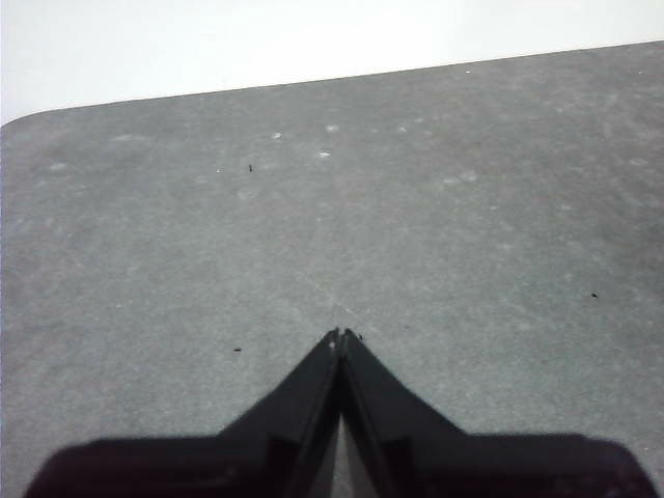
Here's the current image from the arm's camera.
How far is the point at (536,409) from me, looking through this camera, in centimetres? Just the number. 22.9
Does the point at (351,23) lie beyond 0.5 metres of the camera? yes
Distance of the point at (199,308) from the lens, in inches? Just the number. 12.1
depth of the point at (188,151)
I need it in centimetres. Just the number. 51.9
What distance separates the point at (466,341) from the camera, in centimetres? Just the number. 26.7
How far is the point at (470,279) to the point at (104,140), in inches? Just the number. 18.7
